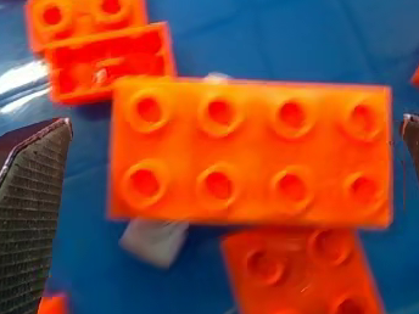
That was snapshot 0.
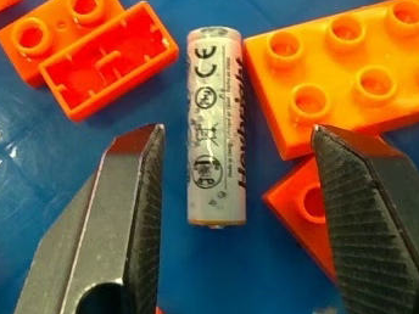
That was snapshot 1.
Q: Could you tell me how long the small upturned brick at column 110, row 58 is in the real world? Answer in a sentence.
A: Judging from the image, the small upturned brick at column 110, row 58 is about 3.2 cm long.
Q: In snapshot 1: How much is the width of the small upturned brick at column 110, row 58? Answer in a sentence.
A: To fit around the small upturned brick at column 110, row 58, the fingers should spread 1.7 cm.
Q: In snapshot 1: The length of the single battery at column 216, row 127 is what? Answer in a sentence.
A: The overall length of the single battery at column 216, row 127 works out to 4.7 cm.
